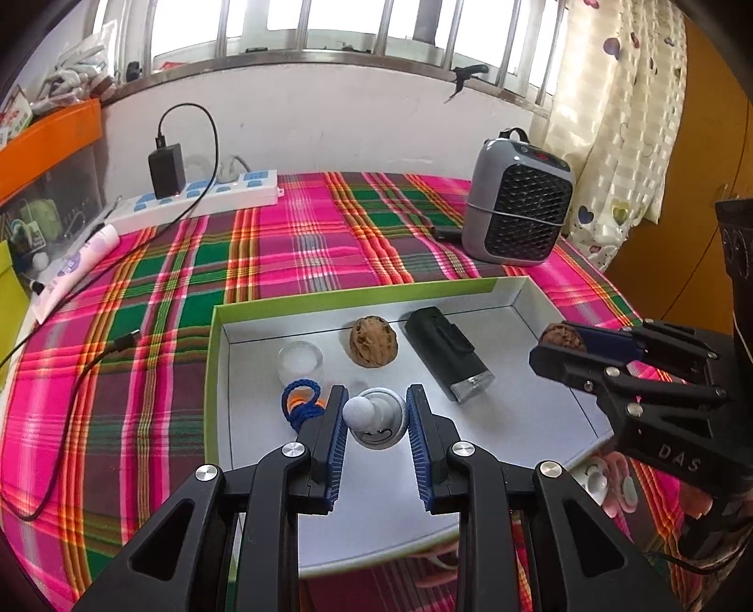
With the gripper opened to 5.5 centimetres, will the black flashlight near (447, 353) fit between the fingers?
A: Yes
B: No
A: Yes
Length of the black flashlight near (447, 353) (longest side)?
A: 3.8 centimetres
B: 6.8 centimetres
B: 6.8 centimetres
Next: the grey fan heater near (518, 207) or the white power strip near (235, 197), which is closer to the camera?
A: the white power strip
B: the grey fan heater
B: the grey fan heater
